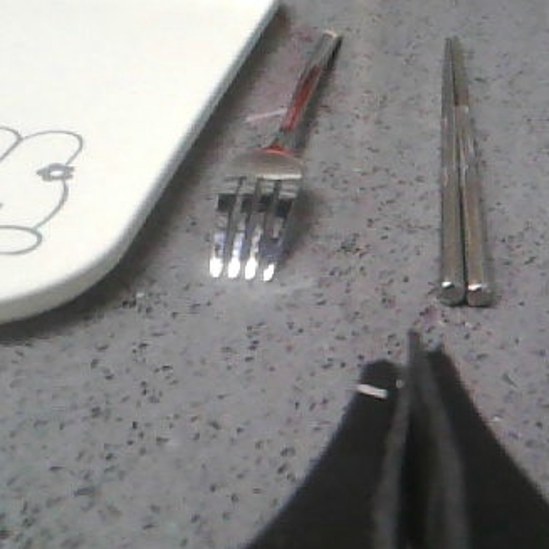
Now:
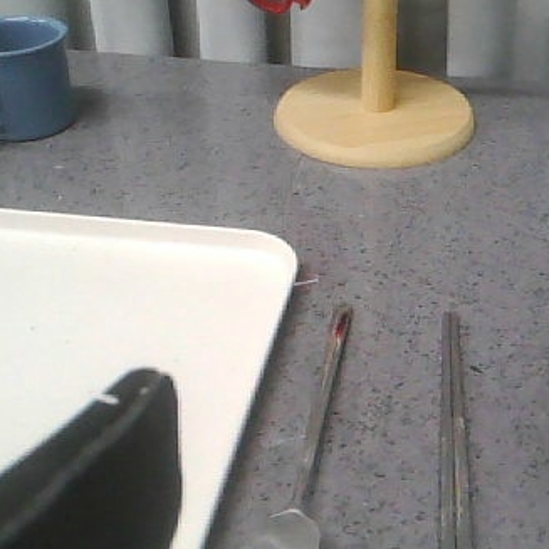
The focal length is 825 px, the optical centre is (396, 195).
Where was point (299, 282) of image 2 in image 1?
[283, 16]
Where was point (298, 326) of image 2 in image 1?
[281, 46]
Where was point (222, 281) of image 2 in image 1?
[197, 11]
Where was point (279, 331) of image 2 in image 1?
[260, 49]
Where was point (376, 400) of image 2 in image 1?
[369, 98]
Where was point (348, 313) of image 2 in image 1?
[337, 38]
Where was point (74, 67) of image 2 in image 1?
out of view
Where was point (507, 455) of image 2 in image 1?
[518, 139]
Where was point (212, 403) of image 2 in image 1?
[182, 93]
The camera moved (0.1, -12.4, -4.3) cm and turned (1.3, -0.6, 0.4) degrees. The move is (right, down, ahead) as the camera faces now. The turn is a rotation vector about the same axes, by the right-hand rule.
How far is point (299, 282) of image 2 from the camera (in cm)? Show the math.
In image 1: (283, 16)
Lens distortion: small
Corrected for the turn = (283, 16) rotated by (-1.3, 0.6, -0.4) degrees = (291, 36)
Parallax in y = 36 - 282 = -246 px
Pixels from centre = 36 - 195 = -159 px
Depth = (focal length * move down - pixels from centre * move ahead) / parallax = (825 * (-12.4) - (-159) * (-4.3)) / (-246) = (-10230 - 683.7) / (-246) = -10913.7 / (-246) = 44.4 cm
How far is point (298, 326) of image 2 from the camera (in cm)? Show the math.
In image 1: (281, 46)
Lens distortion: small
Corrected for the turn = (281, 46) rotated by (-1.3, 0.6, -0.4) degrees = (289, 66)
Parallax in y = 66 - 326 = -260 px
Pixels from centre = 66 - 195 = -129 px
Depth = (focal length * move down - pixels from centre * move ahead) / parallax = (825 * (-12.4) - (-129) * (-4.3)) / (-260) = (-10230 - 554.7) / (-260) = -10784.7 / (-260) = 41.5 cm
